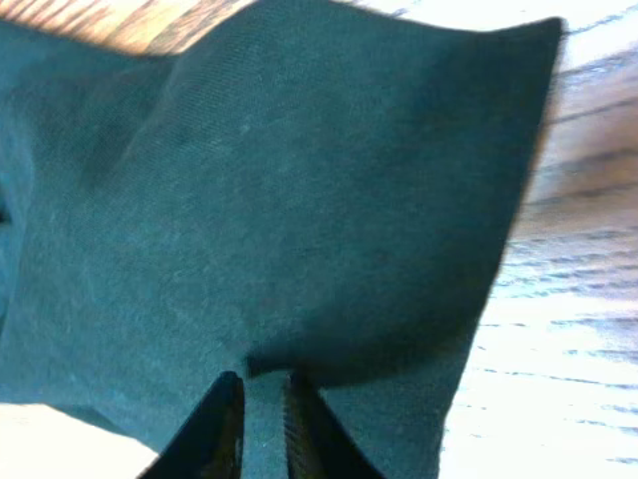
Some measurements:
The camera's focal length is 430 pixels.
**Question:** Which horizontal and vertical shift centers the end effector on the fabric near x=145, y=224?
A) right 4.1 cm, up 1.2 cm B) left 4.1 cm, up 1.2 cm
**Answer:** B

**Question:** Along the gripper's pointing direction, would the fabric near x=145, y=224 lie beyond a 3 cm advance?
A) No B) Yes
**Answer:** B

